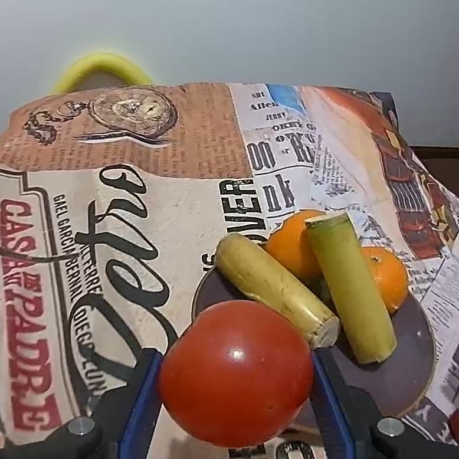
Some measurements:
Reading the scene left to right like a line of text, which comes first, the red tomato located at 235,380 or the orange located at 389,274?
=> the red tomato
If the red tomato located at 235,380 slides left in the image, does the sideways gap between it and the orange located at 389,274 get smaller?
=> no
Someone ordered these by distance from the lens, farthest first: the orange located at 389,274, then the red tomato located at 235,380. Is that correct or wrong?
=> correct
